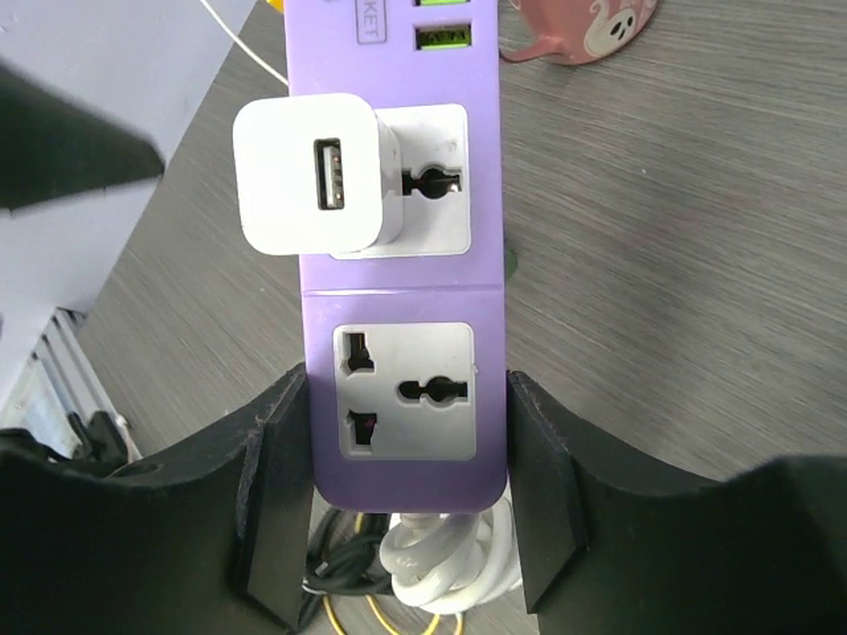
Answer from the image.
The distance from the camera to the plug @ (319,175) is 9.4 cm.
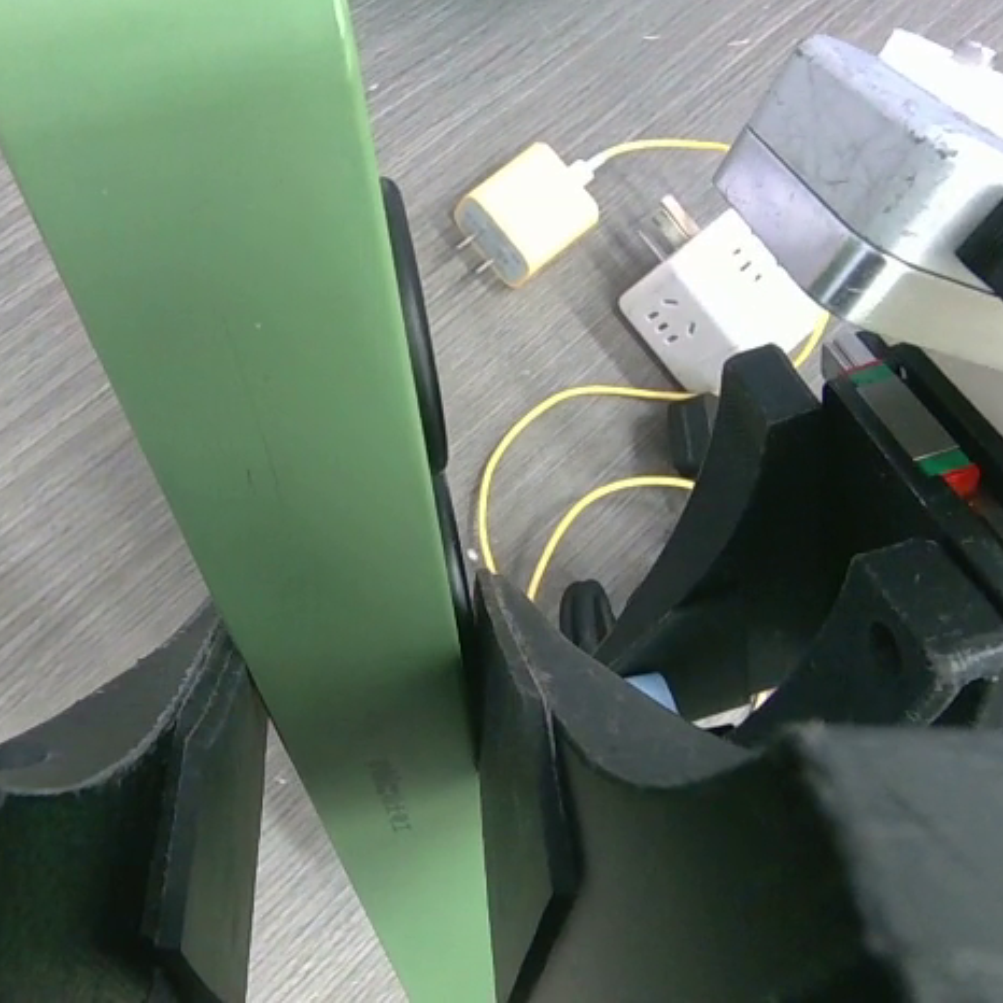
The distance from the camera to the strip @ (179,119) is 6.8 cm.
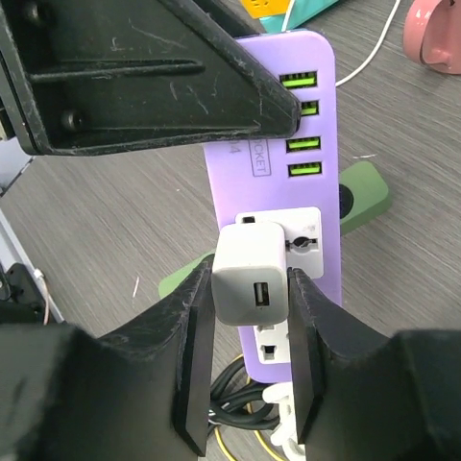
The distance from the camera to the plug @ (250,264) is 12.3 cm.
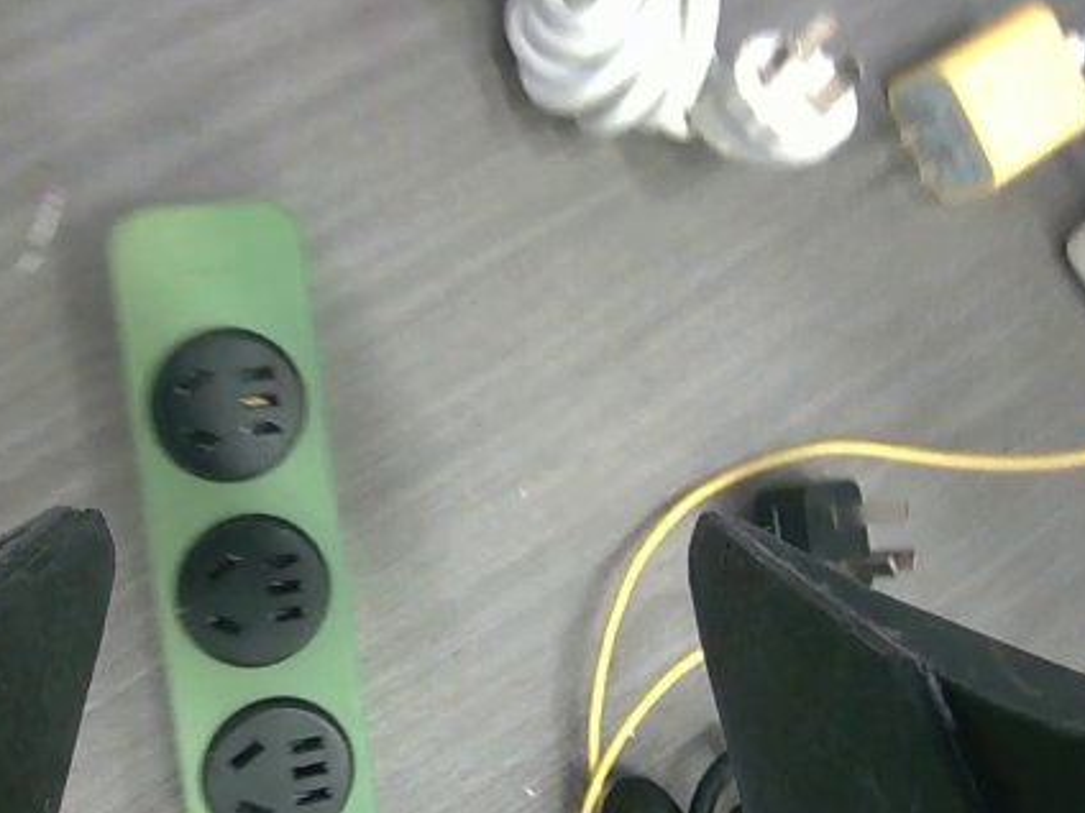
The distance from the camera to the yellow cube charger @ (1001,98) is 28.9 cm.
